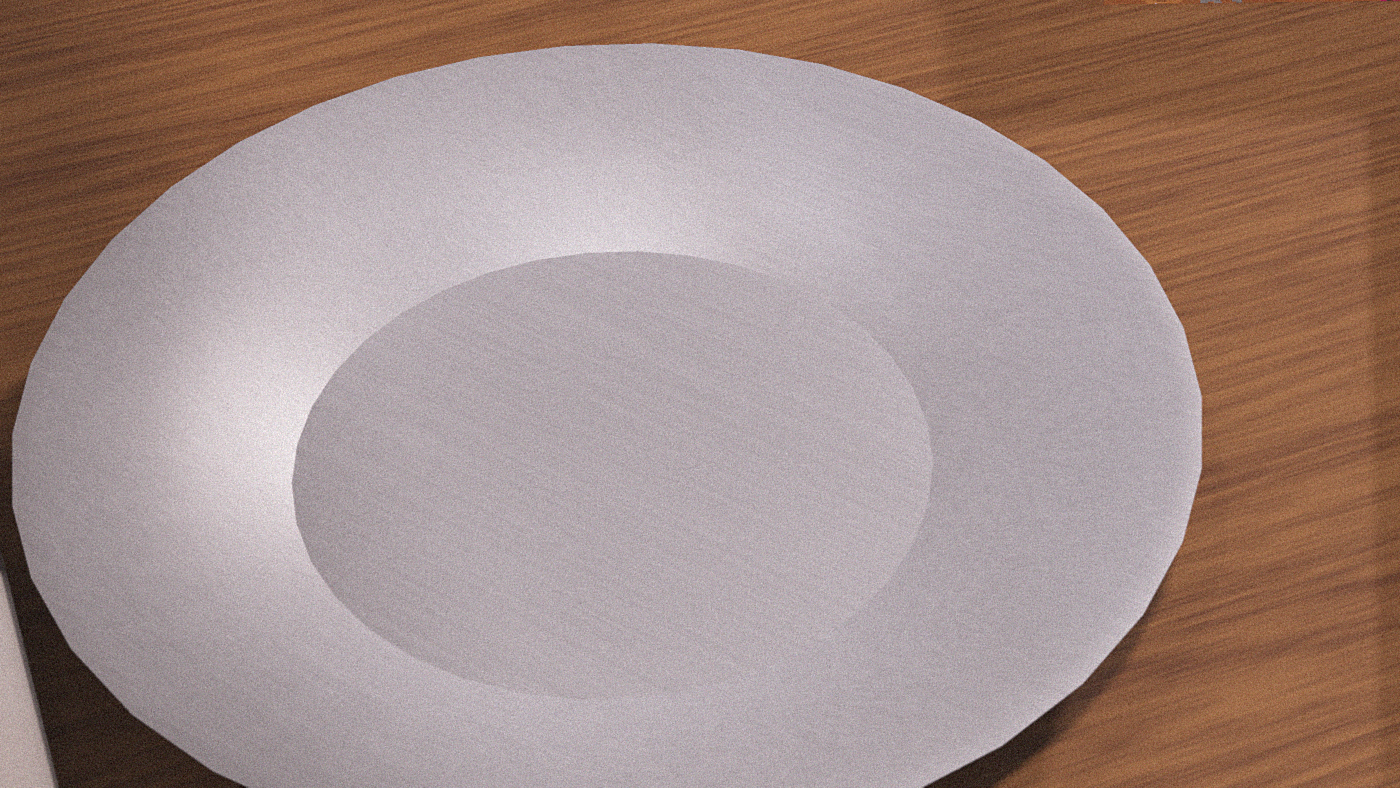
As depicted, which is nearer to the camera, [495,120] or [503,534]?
[503,534]

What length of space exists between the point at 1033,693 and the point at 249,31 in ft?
0.625

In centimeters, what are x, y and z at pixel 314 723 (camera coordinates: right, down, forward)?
(-4.3, 3.6, 26.9)

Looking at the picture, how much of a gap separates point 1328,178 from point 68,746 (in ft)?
0.646

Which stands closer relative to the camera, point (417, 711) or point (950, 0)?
point (417, 711)

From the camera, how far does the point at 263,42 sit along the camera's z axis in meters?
0.390

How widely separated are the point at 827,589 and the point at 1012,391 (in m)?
0.038

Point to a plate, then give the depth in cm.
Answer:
[608, 435], 31.6 cm

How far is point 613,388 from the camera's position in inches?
12.69

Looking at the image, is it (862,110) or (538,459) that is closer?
(538,459)

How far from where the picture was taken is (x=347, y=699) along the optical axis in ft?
0.901

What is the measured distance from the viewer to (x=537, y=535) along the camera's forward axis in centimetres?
30.3

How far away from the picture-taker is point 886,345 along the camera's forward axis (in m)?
0.327

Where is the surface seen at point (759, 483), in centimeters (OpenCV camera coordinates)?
(0.8, 1.1, 30.9)

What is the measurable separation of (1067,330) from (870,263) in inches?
1.27

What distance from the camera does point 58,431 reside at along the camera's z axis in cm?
30.0

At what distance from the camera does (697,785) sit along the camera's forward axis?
0.261 m

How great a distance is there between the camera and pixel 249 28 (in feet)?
1.290
